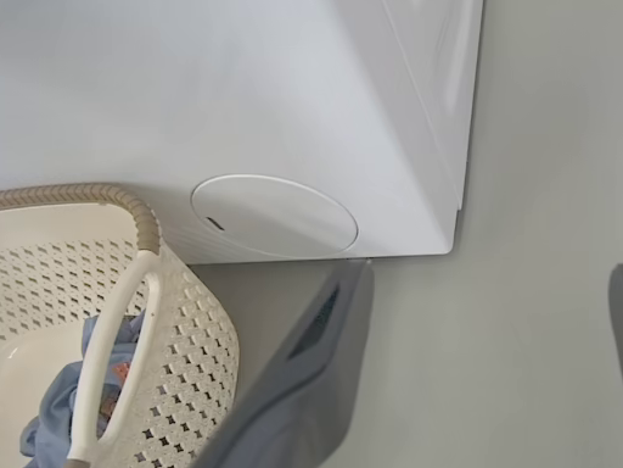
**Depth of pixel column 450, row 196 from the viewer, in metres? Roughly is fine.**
Approximately 0.42 metres.

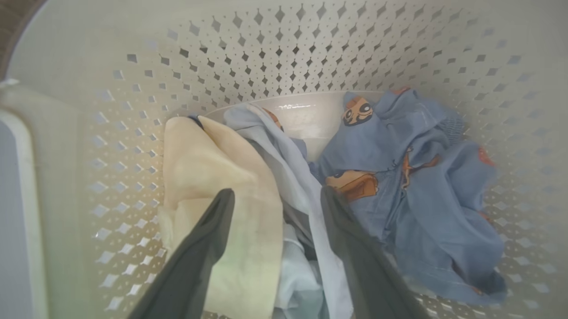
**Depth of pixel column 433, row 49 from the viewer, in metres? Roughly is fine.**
Approximately 0.15 metres.

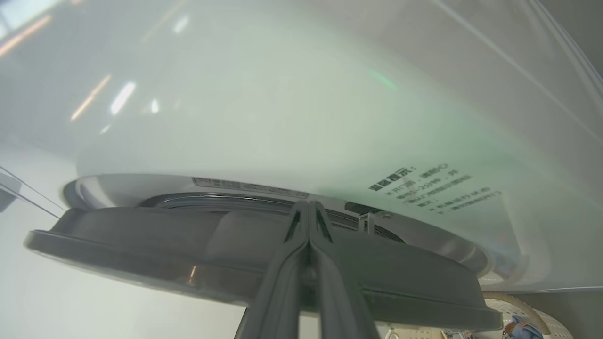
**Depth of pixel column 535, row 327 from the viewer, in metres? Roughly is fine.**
Approximately 0.35 metres.

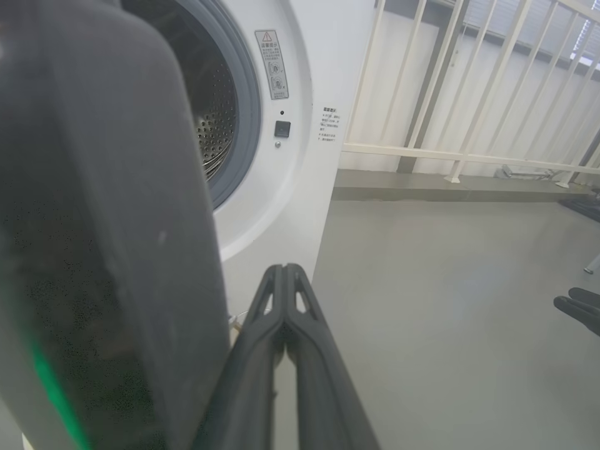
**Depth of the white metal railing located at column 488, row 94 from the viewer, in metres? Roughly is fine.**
Approximately 1.41 metres.

